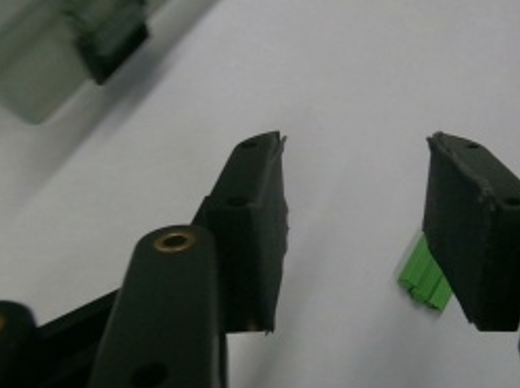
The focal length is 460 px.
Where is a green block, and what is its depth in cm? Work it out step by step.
Location: (422, 278)
Edge pixels: (409, 256), (439, 312)
Apparent size = √((439 − 409)² + (312 − 256)²) = 64 px
True size ≈ 2.1 cm
Depth = focal length × true size / apparent size = 460 × 2.1 / 64 = 15.1 cm
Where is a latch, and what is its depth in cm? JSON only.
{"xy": [111, 44], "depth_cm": 14.3}
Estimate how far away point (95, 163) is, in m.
0.152
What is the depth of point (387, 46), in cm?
19.0
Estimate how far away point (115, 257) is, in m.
0.144
